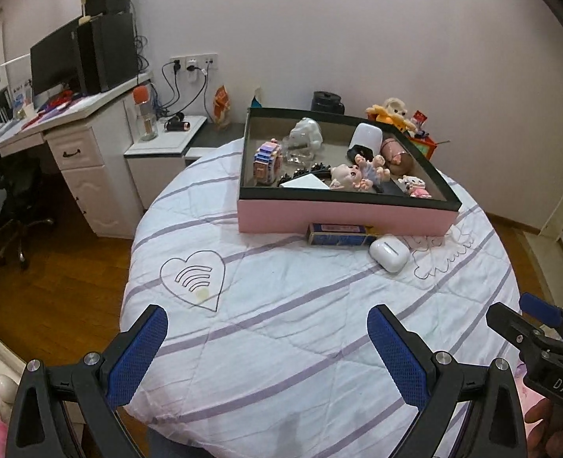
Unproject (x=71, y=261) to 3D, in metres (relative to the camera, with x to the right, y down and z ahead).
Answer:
(-1.162, 0.169, 0.962)

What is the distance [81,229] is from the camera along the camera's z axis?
43.62 inches

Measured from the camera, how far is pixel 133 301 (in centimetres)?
19.1

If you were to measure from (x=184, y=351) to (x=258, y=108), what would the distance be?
37.3 cm

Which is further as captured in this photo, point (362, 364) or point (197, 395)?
point (362, 364)

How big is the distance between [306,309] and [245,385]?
0.083 metres

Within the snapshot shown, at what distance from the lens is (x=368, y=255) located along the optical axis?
25.6 cm

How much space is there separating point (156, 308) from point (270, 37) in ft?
3.922

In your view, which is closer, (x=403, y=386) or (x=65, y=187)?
(x=403, y=386)

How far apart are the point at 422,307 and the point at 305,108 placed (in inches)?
45.08

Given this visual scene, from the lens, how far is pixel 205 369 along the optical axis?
0.158m

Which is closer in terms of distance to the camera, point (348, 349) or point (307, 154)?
point (348, 349)

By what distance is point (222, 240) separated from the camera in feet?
0.811

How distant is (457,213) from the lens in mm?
262

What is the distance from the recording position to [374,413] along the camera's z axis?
5.53 inches

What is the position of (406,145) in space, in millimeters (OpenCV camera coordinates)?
(224, -148, 373)

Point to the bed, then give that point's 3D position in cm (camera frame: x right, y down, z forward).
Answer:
(271,332), at (-0.7, 8.5, 18.6)

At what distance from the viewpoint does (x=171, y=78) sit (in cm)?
97.2
